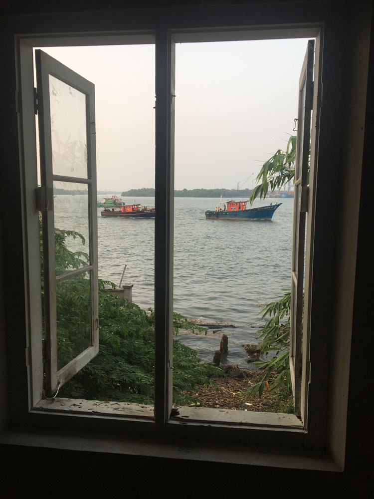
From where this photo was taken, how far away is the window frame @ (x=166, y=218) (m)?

1.47

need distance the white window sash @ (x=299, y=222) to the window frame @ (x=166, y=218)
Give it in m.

0.42

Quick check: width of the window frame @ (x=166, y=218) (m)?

0.96

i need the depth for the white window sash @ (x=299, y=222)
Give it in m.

1.50

